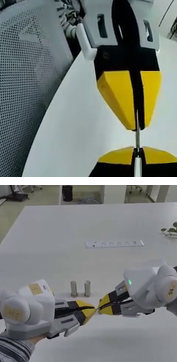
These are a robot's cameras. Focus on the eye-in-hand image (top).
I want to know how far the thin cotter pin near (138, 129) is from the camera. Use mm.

I'd say 112 millimetres.

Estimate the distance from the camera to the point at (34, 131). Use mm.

Estimated at 265 millimetres.

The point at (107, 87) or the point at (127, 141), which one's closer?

The point at (107, 87).

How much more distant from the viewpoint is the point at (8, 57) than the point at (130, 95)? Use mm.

Close to 111 millimetres.

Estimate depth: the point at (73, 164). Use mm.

202 millimetres.

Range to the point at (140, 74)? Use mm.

About 112 millimetres from the camera.

